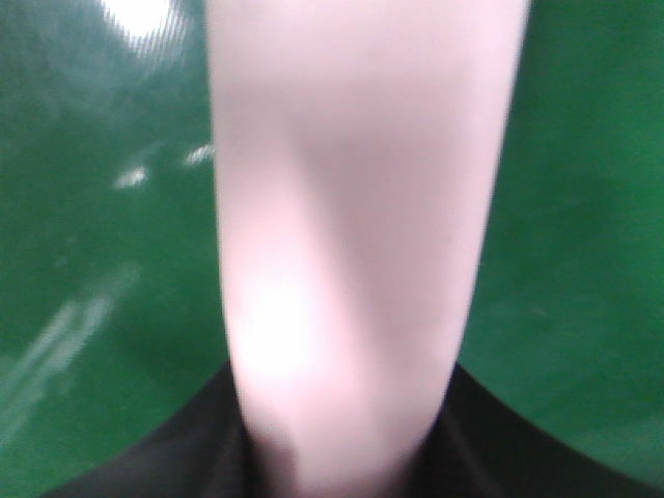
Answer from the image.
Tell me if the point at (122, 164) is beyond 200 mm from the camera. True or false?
false
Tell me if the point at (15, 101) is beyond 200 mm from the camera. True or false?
false
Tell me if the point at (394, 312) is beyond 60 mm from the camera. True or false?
true
